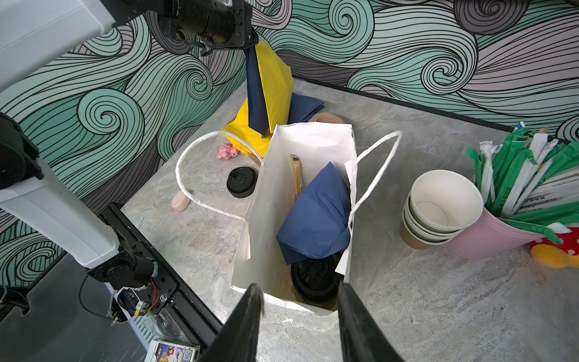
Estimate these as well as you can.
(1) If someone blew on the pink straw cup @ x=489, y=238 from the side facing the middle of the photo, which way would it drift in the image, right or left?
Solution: right
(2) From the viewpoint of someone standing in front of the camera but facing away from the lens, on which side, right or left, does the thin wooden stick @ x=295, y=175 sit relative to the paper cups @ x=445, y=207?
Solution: left
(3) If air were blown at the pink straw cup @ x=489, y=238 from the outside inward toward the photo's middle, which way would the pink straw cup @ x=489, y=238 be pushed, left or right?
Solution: left
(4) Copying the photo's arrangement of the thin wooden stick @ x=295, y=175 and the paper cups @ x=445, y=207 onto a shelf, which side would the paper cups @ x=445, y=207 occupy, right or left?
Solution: right
